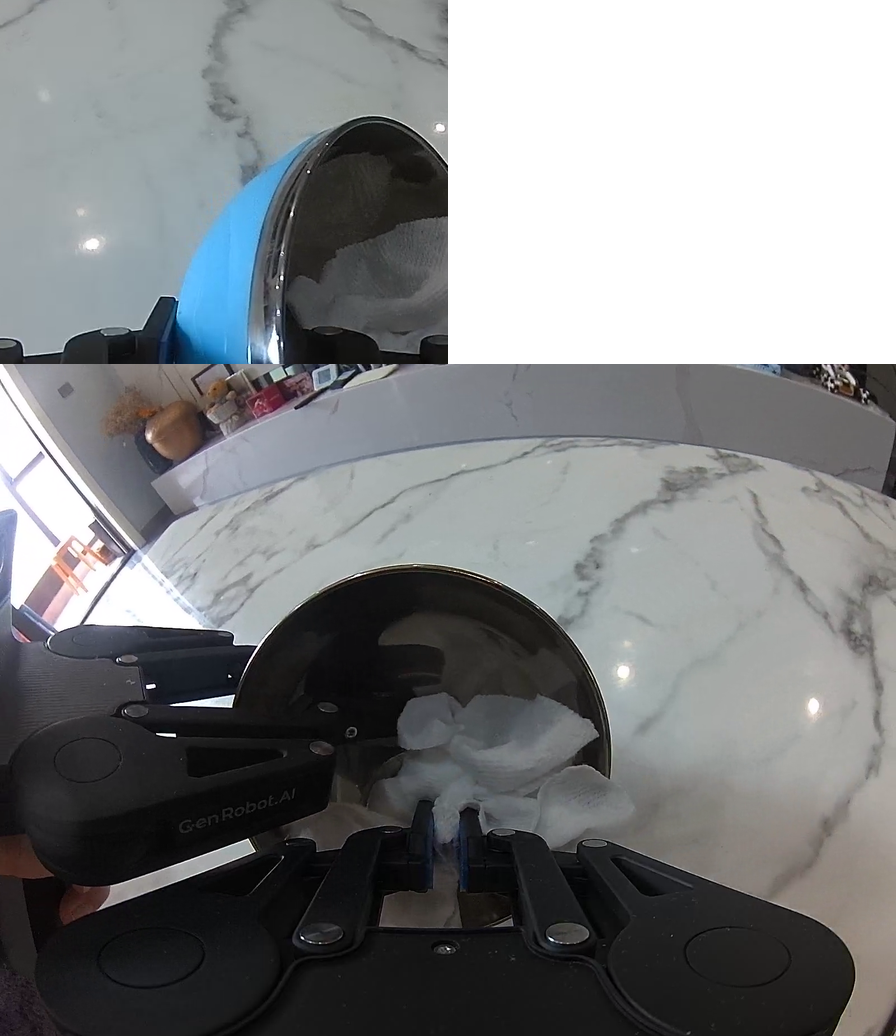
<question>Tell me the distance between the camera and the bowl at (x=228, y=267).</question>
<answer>0.11 metres</answer>
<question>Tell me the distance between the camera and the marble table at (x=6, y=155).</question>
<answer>0.27 metres</answer>
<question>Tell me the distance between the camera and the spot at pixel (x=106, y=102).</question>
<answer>0.30 metres</answer>
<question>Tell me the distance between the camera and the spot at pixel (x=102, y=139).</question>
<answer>0.28 metres</answer>
